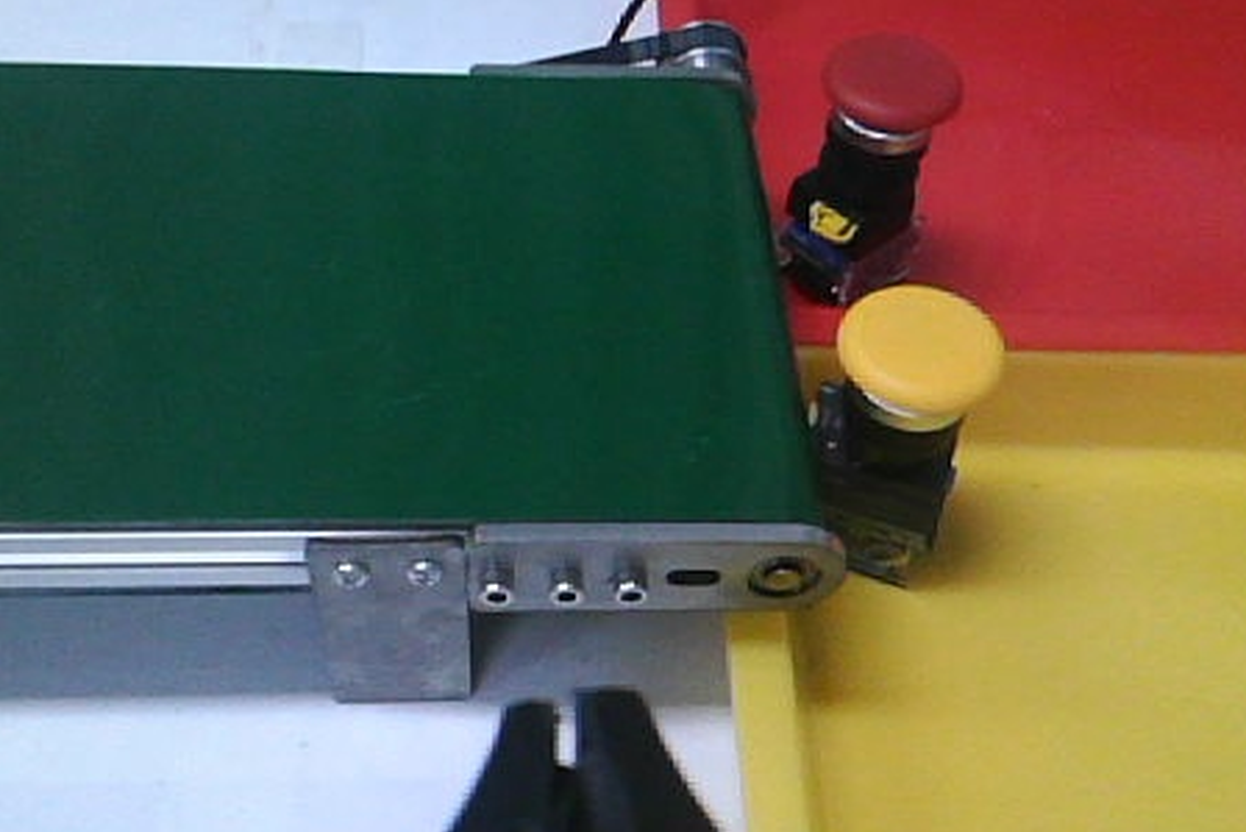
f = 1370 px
<question>For a 0.7 inches opening, is the yellow cap narrow enough?</question>
<answer>No</answer>
<question>Who's farther from the camera here, the yellow cap or the red tray at <1202, 154>?</question>
<answer>The red tray is farther.</answer>
<question>Is the red button more than 1 inch wide, edge to edge?</question>
<answer>Yes</answer>
